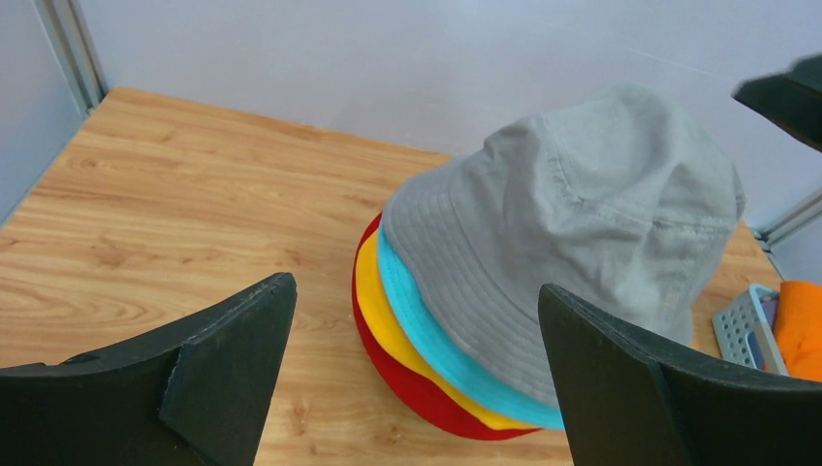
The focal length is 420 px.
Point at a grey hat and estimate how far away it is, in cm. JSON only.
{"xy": [591, 204], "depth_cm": 21.3}
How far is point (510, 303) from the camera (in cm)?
25.3
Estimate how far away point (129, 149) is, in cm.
51.9
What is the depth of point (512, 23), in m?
0.519
